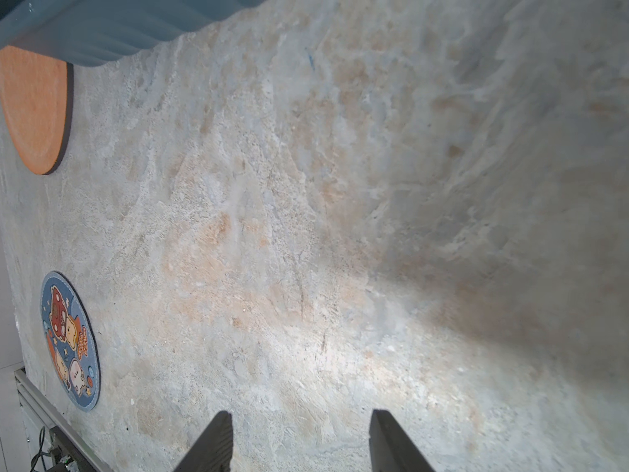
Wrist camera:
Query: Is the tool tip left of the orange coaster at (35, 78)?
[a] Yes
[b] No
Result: [b]
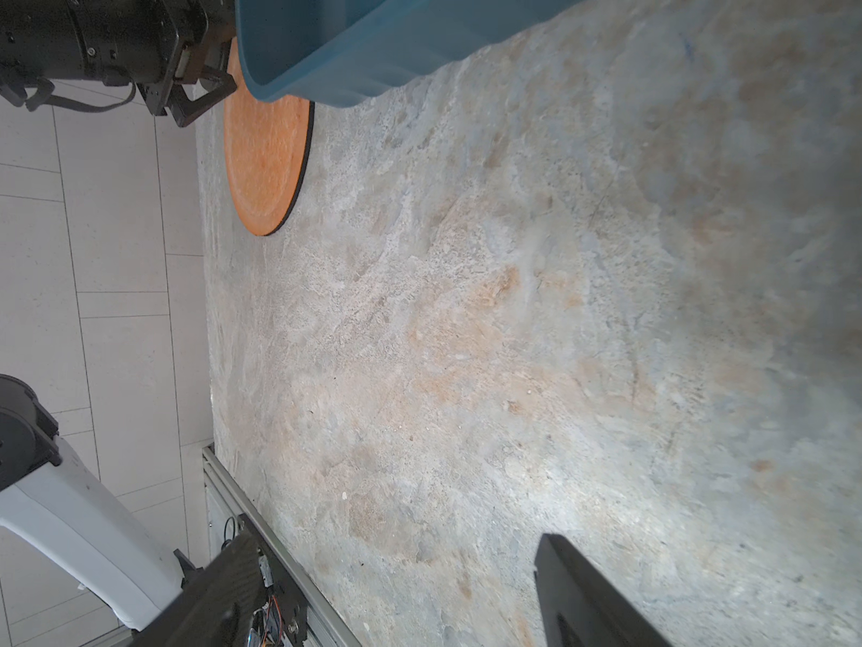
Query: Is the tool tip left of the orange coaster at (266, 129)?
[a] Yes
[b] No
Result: [b]
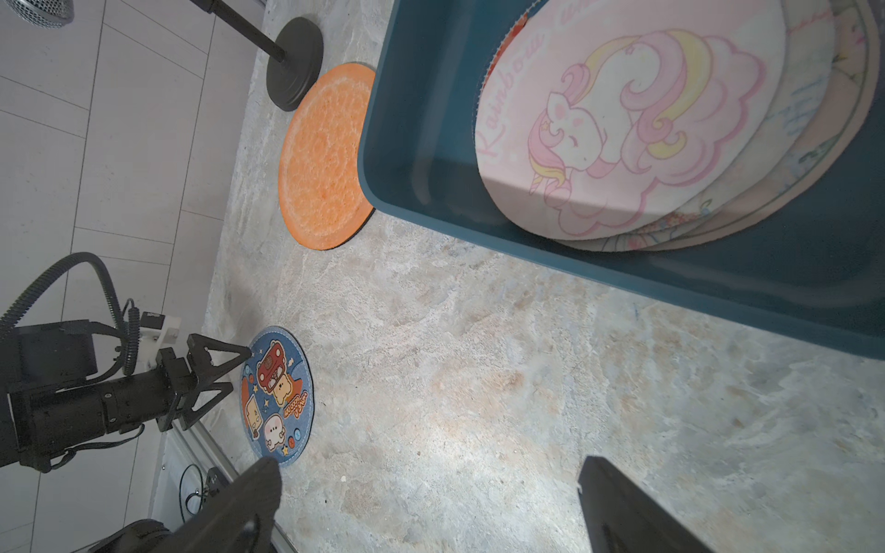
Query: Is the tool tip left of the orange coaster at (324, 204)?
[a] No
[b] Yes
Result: [a]
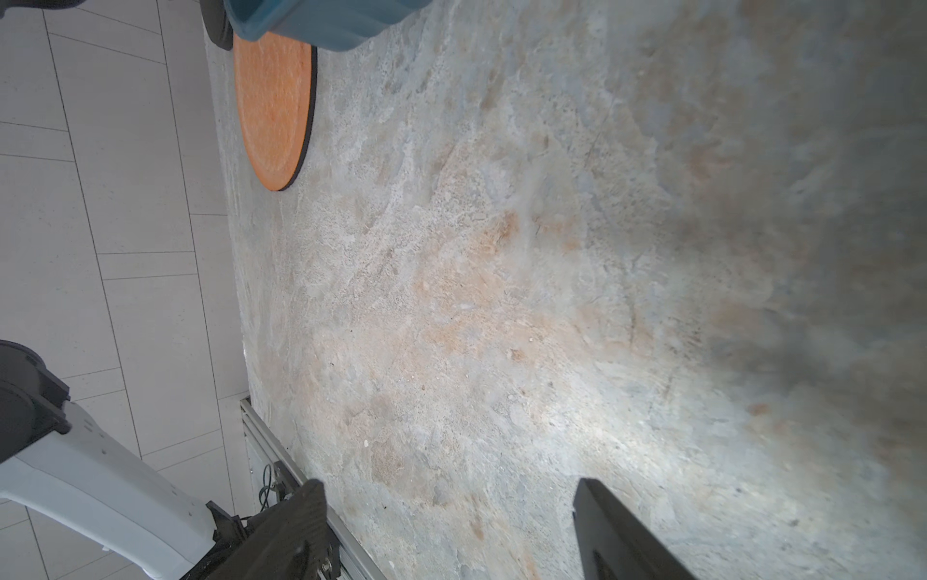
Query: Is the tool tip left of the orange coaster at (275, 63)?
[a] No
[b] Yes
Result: [a]
